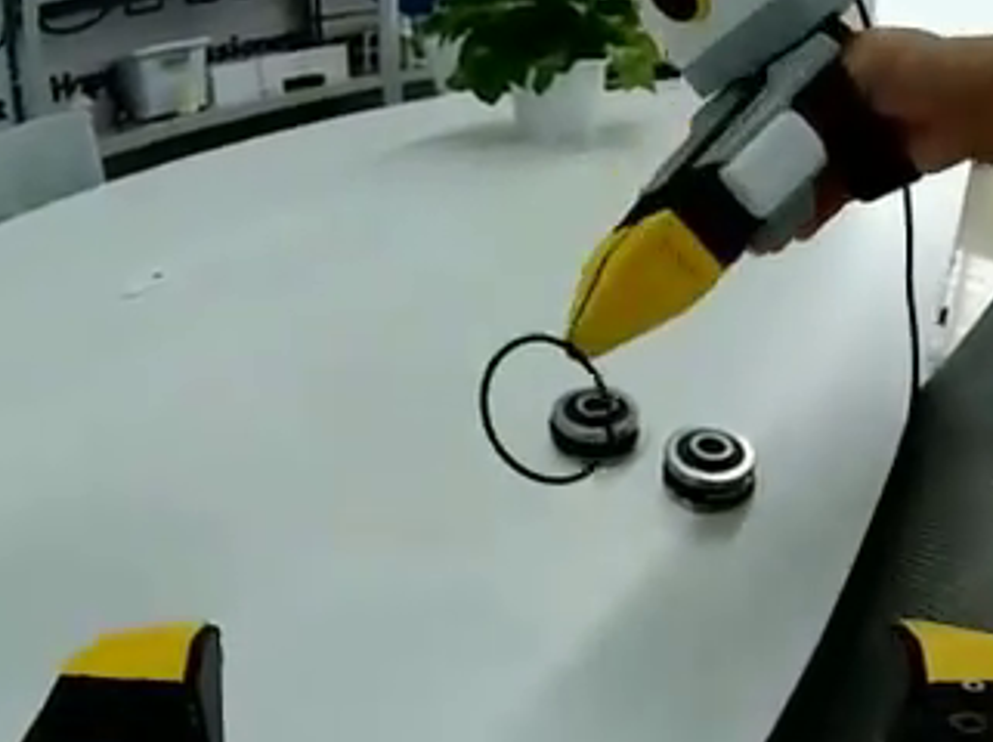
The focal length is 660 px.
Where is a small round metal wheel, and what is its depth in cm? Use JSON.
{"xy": [706, 462], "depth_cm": 28.2}
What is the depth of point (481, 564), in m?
0.251
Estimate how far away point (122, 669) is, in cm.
7.5
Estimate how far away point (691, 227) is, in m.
0.187
